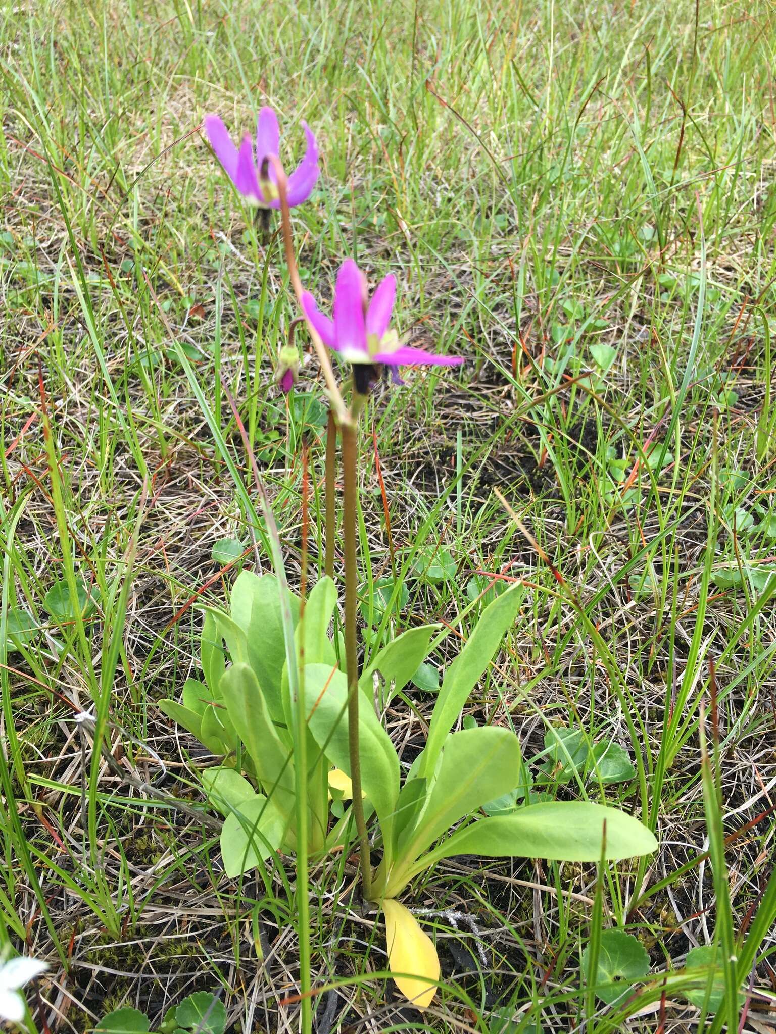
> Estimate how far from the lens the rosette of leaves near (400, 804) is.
That's 29.4 centimetres.
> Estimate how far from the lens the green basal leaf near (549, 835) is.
That's 26.6 centimetres.
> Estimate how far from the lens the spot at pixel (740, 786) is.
That's 34.1 centimetres.
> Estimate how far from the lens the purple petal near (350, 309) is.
That's 22.0 centimetres.
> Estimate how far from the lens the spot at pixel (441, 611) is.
That's 39.2 centimetres.
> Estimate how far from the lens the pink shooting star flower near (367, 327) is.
That's 22.2 centimetres.
